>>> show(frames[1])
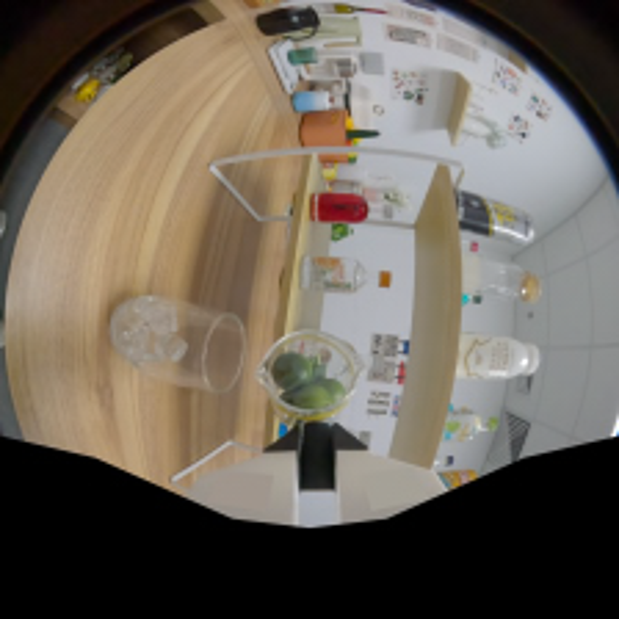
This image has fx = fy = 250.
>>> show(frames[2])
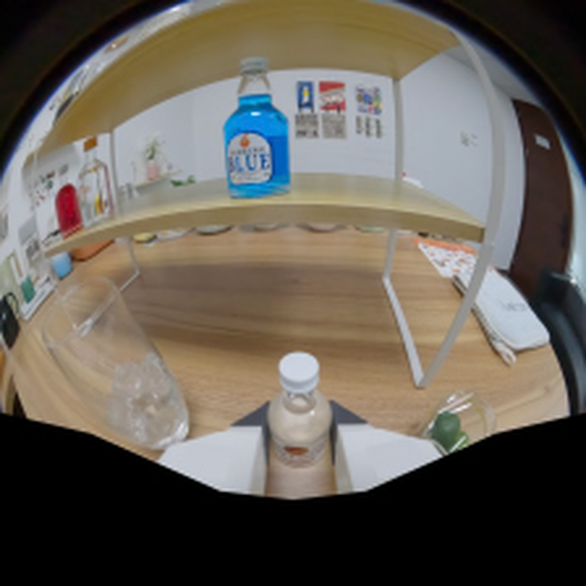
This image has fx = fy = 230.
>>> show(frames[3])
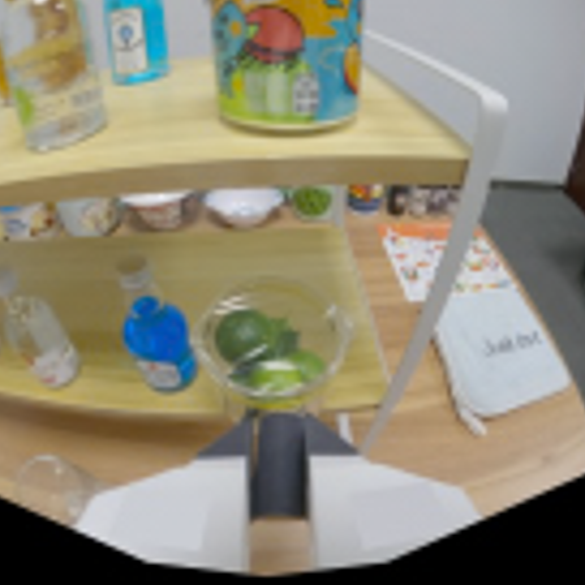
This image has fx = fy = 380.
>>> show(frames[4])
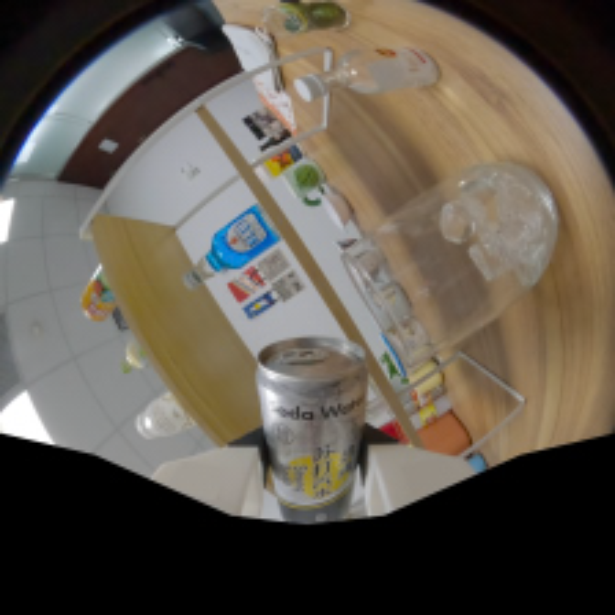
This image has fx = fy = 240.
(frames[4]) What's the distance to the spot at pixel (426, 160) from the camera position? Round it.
The camera is 0.2 meters from the spot at pixel (426, 160).

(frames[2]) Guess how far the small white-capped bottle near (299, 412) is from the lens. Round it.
I'd estimate 0.1 meters.

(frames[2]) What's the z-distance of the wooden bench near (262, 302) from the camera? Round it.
Roughly 0.3 meters from the viewpoint.

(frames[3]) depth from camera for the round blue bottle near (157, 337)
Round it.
Estimated at 0.2 meters.

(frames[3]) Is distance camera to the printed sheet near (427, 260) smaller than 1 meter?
Yep.

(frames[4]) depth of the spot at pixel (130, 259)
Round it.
That's 0.2 meters.

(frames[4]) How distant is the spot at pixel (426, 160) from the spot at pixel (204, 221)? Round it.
2.2 meters or so.

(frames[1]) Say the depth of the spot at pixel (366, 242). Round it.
2.1 meters from the camera.

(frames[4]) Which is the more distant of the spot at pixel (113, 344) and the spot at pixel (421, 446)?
The spot at pixel (113, 344) is further.

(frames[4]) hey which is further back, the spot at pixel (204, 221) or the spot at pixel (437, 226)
I think the spot at pixel (204, 221).

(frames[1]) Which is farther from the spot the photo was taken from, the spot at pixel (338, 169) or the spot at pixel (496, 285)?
The spot at pixel (338, 169) is farther.

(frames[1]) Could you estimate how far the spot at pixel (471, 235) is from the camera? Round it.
It's roughly 1.7 meters from the lens.

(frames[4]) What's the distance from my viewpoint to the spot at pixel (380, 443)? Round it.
Roughly 0.1 meters from the viewpoint.

